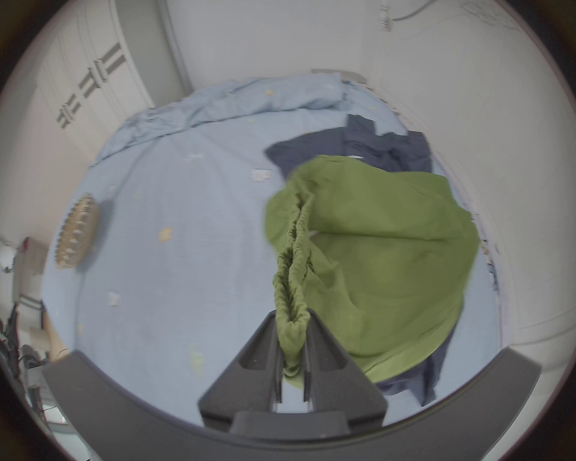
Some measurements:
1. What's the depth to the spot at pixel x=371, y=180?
21.3 centimetres.
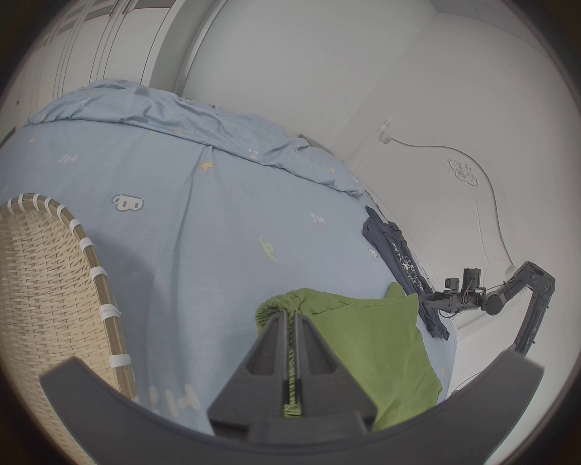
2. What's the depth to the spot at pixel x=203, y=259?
18.7 centimetres.
